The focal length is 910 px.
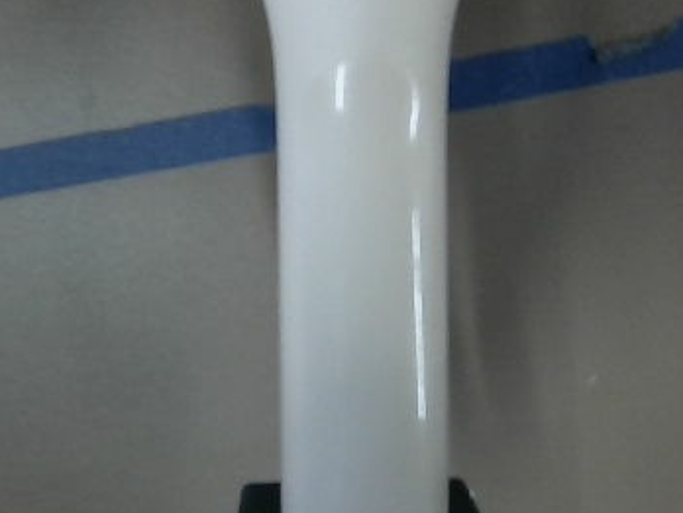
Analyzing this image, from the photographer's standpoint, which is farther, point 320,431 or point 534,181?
point 534,181

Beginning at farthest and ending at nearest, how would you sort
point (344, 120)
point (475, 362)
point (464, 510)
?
point (475, 362), point (464, 510), point (344, 120)

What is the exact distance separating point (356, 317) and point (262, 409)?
88 mm

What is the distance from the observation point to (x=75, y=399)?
7.82 inches

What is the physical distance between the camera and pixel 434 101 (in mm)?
120

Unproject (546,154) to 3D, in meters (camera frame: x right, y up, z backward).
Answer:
(0.040, 0.020, -0.183)

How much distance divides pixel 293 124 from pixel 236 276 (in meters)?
0.07

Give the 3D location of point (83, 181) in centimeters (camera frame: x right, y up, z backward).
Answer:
(-5.2, 1.5, -18.0)

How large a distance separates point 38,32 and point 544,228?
0.11 metres

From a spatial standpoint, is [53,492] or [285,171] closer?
[285,171]

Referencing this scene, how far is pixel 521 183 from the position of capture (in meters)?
0.18

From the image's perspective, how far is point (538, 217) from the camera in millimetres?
187

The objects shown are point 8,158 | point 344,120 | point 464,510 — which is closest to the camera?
point 344,120

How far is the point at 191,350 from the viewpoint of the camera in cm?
19.5

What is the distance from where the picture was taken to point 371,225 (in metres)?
0.12

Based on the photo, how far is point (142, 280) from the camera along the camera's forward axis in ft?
0.62

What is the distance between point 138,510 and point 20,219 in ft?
0.24

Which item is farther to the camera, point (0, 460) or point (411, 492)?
point (0, 460)

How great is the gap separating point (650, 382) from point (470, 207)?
5.7 centimetres

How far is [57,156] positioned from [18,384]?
0.05m

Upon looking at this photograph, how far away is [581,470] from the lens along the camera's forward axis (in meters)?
0.21

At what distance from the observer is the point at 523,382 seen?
7.92 inches

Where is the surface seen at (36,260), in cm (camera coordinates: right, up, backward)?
(-6.3, -0.1, -18.6)
